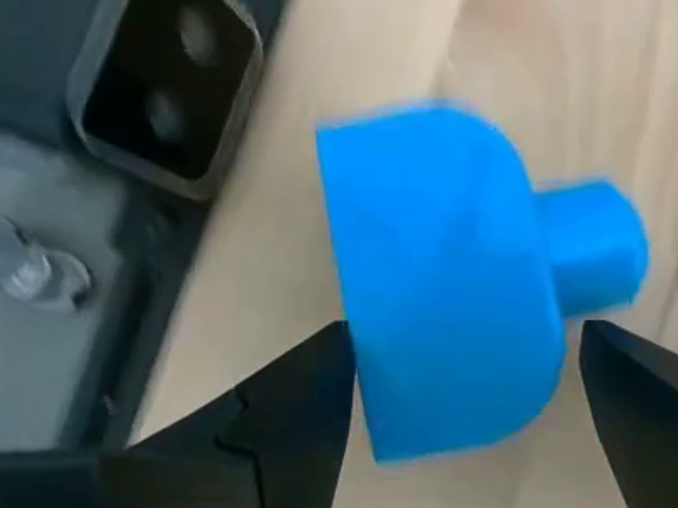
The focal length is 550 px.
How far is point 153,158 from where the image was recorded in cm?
11.3

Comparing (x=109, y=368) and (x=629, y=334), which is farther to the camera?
(x=109, y=368)

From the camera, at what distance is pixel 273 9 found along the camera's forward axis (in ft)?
0.47

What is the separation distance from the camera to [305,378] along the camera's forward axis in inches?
3.12

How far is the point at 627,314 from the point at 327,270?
0.07m

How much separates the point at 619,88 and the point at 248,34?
86 mm

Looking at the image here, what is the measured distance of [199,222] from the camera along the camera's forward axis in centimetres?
14.2

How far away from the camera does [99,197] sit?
15.0 cm

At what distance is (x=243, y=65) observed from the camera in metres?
0.13

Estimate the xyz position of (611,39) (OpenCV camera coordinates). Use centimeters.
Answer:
(6.4, -5.1, 12.2)

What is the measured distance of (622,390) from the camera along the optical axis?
0.269ft

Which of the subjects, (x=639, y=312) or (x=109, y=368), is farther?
(x=109, y=368)

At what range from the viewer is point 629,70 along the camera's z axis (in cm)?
12.0

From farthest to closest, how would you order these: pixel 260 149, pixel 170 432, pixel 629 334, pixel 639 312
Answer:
pixel 260 149
pixel 639 312
pixel 629 334
pixel 170 432

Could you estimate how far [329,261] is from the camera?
0.437 ft

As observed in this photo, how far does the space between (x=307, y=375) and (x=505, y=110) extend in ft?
0.27

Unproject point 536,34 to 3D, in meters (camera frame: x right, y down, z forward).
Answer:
(0.048, -0.053, 0.127)

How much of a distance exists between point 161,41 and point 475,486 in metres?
0.11

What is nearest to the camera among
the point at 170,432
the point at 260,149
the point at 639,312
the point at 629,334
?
the point at 170,432

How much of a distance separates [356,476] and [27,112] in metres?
0.10

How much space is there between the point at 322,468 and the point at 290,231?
6.6cm

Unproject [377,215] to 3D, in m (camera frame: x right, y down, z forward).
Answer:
(0.007, -0.007, 0.102)

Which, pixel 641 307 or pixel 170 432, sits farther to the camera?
pixel 641 307
